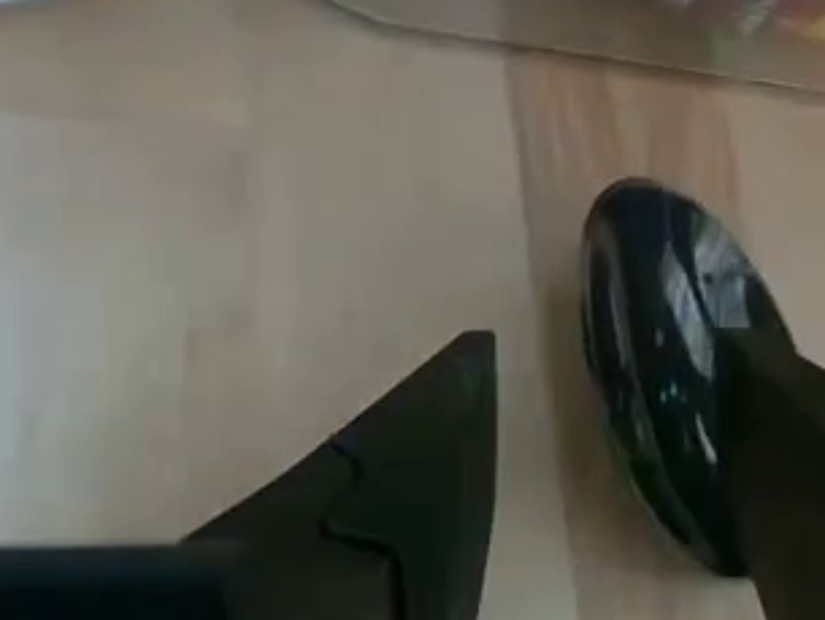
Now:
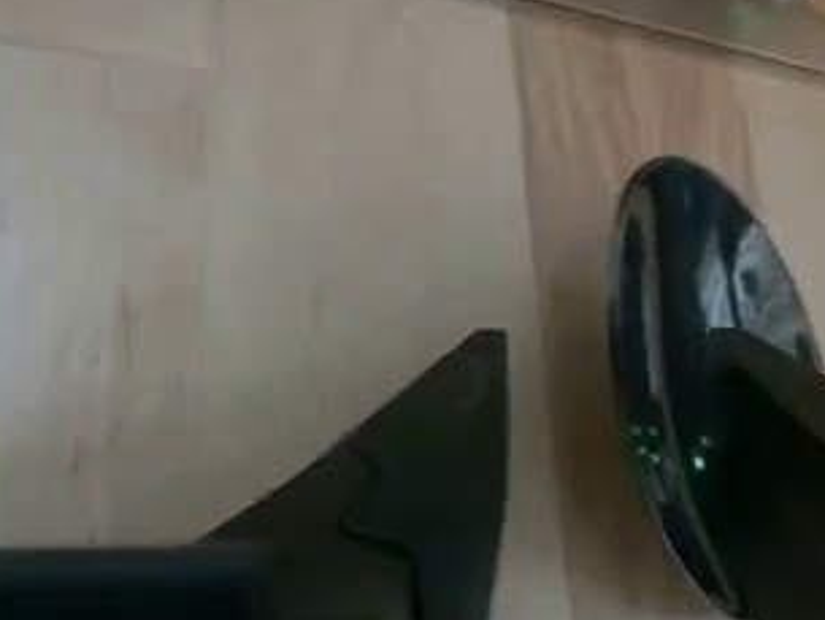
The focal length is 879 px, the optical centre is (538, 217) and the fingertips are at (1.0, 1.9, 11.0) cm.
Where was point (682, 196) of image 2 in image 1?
[644, 213]
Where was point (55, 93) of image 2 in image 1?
[128, 159]
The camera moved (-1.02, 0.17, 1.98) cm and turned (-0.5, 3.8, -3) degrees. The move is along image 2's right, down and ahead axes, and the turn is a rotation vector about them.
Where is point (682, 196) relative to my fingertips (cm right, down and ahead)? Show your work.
Match in image 1: (644, 213)
Lens distortion: small
Without the rotation = (644, 213) rotated by (0.5, -3.8, 3) degrees = (586, 209)
Parallax in x = 586 - 682 = -96 px
Pixels from centre = 586 - 538 = 48 px
Depth = (focal length × move right - pixels from centre × move ahead) / parallax = (879 × (-1.02) - 48 × 1.98) / (-96) = (-896.58 - 95.04) / (-96) = -991.62 / (-96) = 10.3 cm
Right of the camera = (x - centre x) × depth / focal length = (682 - 538) × 10.3 / 879 = 1.7 cm
Down from the camera = (y - centre y) × depth / focal length = (196 - 217) × 10.3 / 879 = -0.2 cm
From the fingertips = (right, down, depth) - fingertips = (1.7, -0.2, 10.3) - (1.0, 1.9, 11.0) = (0.7, -2.1, -0.7) cm
Would the fingertips close on that exact spot? no
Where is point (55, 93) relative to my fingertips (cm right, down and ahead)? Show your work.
Match in image 1: (128, 159)
Lens distortion: small
Without the rotation = (128, 159) rotated by (0.5, -3.8, 3) degrees = (58, 125)
Parallax in y = 125 - 93 = 32 px
Pixels from centre = 125 - 217 = -92 px
Depth = (focal length × move down - pixels from centre × move ahead) / parallax = (879 × 0.17 - (-92) × 1.98) / 32 = (149.43 - (-182.16)) / 32 = 331.59 / 32 = 10.4 cm
Right of the camera = (x - centre x) × depth / focal length = (55 - 538) × 10.4 / 879 = -5.7 cm
Down from the camera = (y - centre y) × depth / focal length = (93 - 217) × 10.4 / 879 = -1.5 cm
From the fingertips = (right, down, depth) - fingertips = (-5.7, -1.5, 10.4) - (1.0, 1.9, 11.0) = (-6.7, -3.4, -0.6) cm
Would the fingertips close on that exact spot? no
